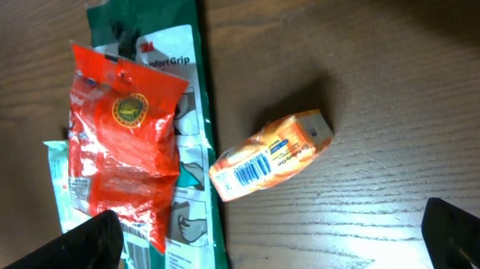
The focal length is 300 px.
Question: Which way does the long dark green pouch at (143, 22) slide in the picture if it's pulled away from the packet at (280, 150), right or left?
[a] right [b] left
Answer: b

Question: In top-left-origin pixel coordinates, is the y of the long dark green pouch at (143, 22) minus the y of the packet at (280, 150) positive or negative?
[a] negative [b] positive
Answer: a

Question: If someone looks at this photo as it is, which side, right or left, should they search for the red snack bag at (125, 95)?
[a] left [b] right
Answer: a

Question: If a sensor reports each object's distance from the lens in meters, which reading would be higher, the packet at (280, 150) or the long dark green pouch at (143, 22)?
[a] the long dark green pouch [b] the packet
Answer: a

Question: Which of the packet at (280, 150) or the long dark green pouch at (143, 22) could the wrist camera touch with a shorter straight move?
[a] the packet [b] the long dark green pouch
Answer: a

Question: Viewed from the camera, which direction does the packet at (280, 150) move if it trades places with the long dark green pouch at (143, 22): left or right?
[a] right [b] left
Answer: b

